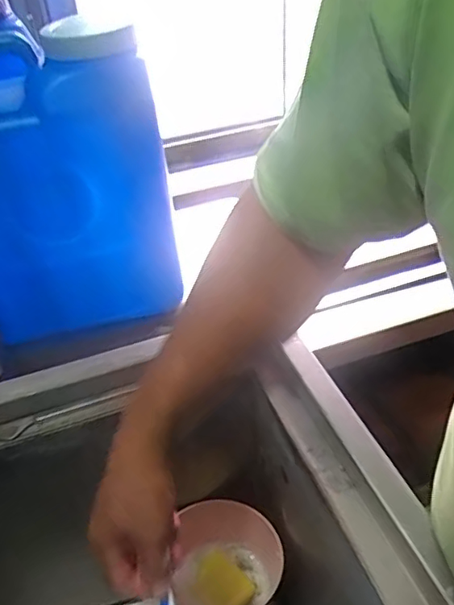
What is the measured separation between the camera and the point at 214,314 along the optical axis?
1.339 feet

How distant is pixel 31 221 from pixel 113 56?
236mm

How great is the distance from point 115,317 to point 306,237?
0.618 meters

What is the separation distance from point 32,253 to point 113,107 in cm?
22.6

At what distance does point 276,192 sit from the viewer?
380 mm

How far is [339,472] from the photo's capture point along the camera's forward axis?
0.452 metres

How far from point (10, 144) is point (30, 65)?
116mm

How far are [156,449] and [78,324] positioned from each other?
0.547 m

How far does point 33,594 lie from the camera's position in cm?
70.1

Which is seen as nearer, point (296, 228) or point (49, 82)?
point (296, 228)

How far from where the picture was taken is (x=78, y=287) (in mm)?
876

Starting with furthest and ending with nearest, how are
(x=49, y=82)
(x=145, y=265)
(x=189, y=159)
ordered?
(x=189, y=159) → (x=145, y=265) → (x=49, y=82)

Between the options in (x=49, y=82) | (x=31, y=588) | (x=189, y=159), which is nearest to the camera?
(x=31, y=588)

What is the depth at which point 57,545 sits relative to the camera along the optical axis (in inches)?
26.27

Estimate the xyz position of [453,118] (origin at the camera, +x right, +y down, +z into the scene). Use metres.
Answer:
(0.088, -0.070, 0.228)

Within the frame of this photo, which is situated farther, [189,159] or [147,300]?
[189,159]

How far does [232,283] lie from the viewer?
406 mm

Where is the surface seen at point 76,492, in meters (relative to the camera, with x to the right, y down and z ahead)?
(-0.168, 0.212, 0.604)

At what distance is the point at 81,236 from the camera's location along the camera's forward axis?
0.832m

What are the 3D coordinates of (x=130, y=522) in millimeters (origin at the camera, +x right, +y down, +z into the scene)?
(-73, 166, 405)

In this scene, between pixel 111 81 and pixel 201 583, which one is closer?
pixel 201 583

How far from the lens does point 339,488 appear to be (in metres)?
0.444
